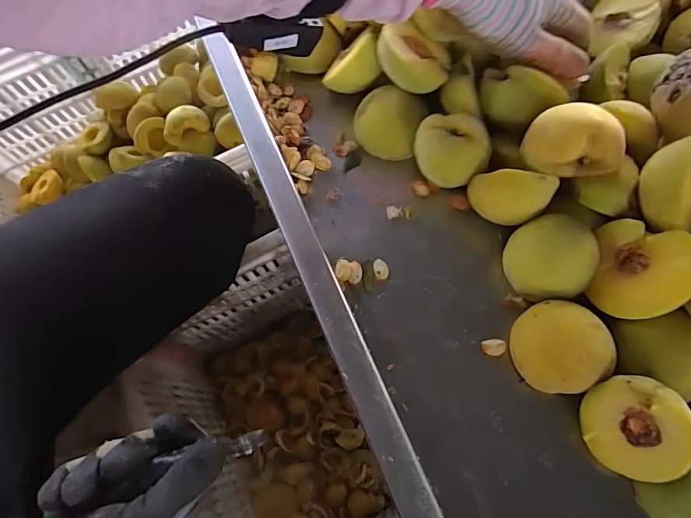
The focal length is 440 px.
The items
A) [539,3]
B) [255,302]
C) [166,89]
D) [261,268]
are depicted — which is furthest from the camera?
[166,89]

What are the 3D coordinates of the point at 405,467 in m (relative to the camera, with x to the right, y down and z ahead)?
(0.035, 0.121, 0.252)

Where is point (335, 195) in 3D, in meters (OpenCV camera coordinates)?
(-0.008, -0.055, 0.377)

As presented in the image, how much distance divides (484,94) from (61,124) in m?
0.761

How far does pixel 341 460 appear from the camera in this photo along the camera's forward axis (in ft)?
2.052

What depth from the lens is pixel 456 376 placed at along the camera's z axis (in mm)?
318

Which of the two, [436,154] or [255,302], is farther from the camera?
[255,302]

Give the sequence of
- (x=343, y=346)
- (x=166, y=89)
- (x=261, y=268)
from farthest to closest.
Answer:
(x=166, y=89), (x=261, y=268), (x=343, y=346)

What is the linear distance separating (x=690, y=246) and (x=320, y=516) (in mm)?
542

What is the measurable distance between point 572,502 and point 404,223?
0.229m

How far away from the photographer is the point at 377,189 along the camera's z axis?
1.237 ft

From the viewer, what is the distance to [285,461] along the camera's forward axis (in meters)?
0.643

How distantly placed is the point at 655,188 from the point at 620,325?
9.7cm

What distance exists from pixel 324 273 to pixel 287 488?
45.7cm

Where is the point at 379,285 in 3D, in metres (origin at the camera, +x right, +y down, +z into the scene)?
(0.027, 0.021, 0.346)

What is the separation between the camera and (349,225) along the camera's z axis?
36.8 cm

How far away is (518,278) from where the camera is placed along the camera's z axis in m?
0.324

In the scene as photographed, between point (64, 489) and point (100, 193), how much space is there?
9.87 inches

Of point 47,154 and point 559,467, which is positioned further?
point 47,154

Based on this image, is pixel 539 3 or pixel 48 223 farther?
pixel 48 223

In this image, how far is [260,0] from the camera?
25.4 cm

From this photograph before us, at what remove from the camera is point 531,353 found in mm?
303

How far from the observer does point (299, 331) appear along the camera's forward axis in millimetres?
732
